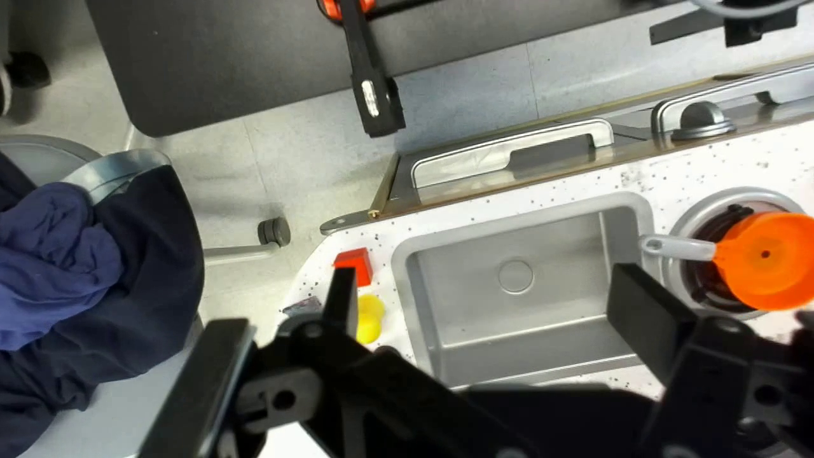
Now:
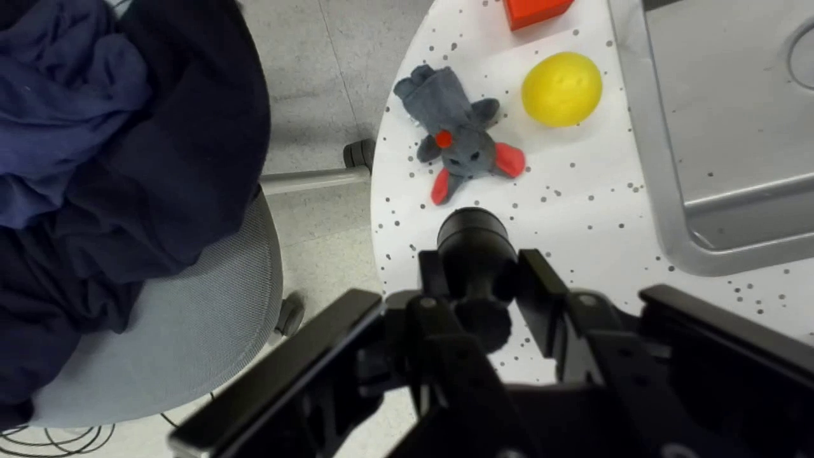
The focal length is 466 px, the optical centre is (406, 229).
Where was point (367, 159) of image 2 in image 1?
[277, 236]
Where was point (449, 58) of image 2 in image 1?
[314, 289]
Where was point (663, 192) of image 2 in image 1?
[422, 360]
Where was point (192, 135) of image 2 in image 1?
[153, 300]
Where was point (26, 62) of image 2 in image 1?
[32, 249]
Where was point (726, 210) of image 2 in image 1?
[470, 351]
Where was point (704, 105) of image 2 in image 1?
[459, 296]
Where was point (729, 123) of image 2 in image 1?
[471, 305]
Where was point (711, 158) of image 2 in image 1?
[464, 322]
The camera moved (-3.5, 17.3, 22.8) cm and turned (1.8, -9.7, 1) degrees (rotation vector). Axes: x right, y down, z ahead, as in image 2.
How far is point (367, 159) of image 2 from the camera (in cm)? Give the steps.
In image 1: (277, 236)
Lens distortion: small
With the camera's turn undone = (277, 236) rotated by (-1.8, 9.7, -1) degrees = (359, 252)
Shift in y = 252 - 159 = 93 px
Pixels from centre = 252 - 229 = 23 px
Depth = (focal length * move down - pixels from centre * move ahead) / shift = (466 * 17.3 - 23 * 22.8) / 93 = (8061.8 - 524.4) / 93 = 7537.4 / 93 = 81.0 cm
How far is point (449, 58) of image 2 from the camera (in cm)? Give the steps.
In image 1: (314, 289)
Lens distortion: small
With the camera's turn undone = (314, 289) rotated by (-1.8, 9.7, -1) degrees = (395, 304)
Shift in y = 304 - 58 = 246 px
Pixels from centre = 304 - 229 = 75 px
Depth = (focal length * move down - pixels from centre * move ahead) / shift = (466 * 17.3 - 75 * 22.8) / 246 = (8061.8 - 1710) / 246 = 6351.8 / 246 = 25.8 cm
